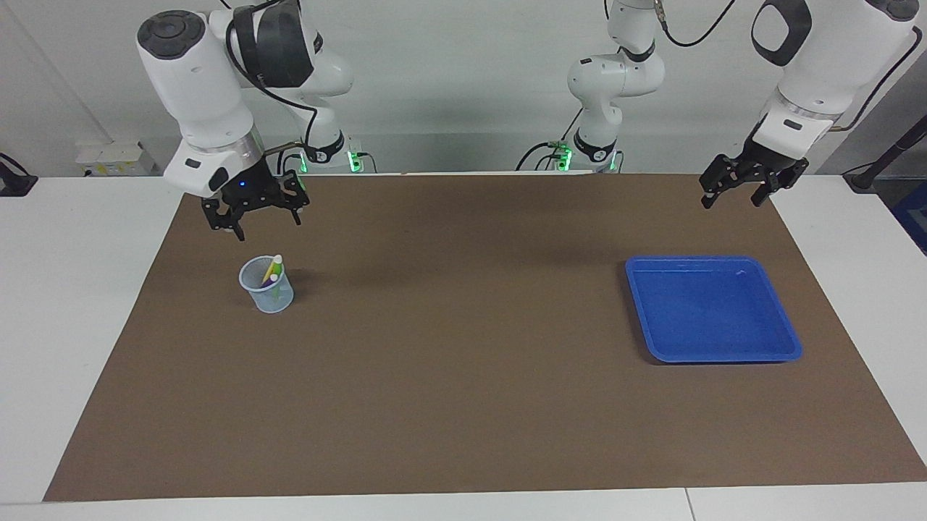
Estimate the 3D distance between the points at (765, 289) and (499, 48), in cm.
116.4
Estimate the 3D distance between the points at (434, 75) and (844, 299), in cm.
142.7
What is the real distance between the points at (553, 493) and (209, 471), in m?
0.62
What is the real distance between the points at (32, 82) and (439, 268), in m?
1.76
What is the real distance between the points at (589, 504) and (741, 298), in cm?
59.8
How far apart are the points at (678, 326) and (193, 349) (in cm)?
104.5
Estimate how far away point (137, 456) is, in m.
0.81
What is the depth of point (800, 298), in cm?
103.5
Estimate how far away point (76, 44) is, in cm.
151.3
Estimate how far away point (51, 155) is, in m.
1.87
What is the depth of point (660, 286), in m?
1.04
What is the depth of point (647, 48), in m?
1.07
